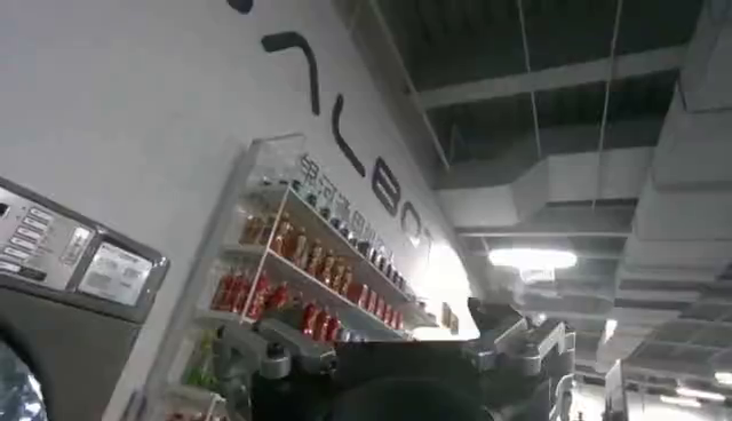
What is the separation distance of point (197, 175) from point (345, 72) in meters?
1.705

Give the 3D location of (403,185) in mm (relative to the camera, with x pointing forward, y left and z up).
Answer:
(4002, -344, 338)

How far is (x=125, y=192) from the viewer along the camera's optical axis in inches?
57.72

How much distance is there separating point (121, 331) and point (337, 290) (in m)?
1.678

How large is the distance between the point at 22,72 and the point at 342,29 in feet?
7.413

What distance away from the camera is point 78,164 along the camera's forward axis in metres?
1.326

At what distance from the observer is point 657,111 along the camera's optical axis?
3.900m

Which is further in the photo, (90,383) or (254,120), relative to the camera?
(254,120)

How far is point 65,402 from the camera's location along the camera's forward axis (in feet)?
1.936

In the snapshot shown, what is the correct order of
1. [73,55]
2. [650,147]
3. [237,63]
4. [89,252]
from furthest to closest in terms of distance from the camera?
[650,147], [237,63], [73,55], [89,252]

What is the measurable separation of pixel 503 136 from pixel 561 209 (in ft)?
4.939

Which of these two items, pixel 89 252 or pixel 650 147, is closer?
pixel 89 252

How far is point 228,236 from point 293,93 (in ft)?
3.625

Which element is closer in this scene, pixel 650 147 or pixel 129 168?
pixel 129 168

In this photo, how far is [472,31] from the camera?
3774mm

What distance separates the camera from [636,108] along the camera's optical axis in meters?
3.913

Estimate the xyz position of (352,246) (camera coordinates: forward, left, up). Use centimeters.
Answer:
(227.9, 10.6, -17.0)

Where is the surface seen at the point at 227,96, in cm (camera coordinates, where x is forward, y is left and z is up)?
(193.6, 73.7, 62.2)

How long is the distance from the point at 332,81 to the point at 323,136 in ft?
1.533

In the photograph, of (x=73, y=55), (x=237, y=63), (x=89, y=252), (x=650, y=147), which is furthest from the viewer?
(x=650, y=147)

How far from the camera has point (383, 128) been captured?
3606 mm

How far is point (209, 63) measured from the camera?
1849mm

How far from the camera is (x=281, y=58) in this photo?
2342 millimetres
